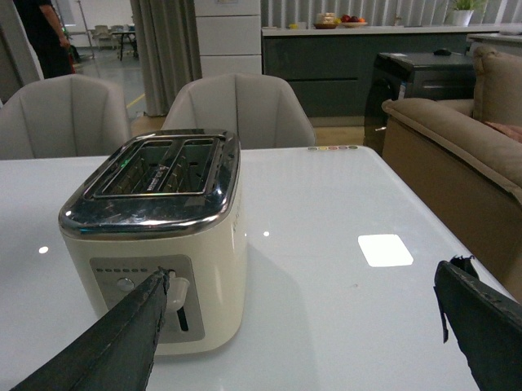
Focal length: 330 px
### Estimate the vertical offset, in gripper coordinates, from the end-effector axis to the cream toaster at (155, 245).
Down by 9.1cm

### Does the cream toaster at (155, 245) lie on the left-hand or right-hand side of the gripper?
Left

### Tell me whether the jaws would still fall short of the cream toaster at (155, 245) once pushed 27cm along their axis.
No

